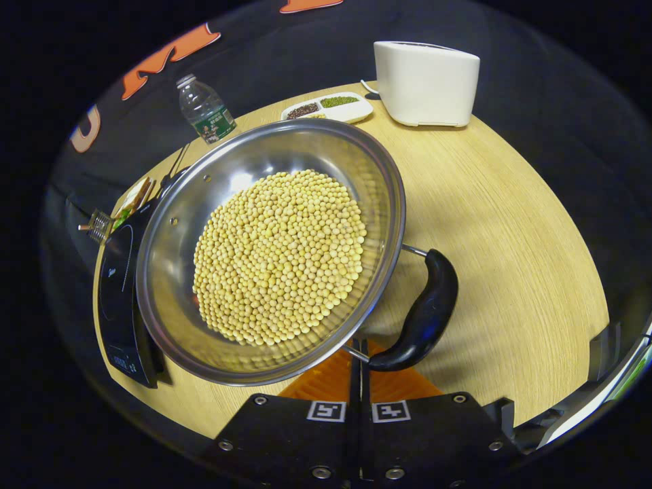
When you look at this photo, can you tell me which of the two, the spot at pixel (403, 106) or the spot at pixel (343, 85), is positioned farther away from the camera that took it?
the spot at pixel (343, 85)
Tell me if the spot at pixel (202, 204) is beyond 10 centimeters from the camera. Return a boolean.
true
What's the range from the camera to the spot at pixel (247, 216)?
roughly 21.3 centimeters
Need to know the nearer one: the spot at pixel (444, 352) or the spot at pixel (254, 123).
the spot at pixel (444, 352)
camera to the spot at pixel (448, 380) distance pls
roughly 11.6 centimeters
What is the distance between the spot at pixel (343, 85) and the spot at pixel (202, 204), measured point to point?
roughly 51.7 centimeters
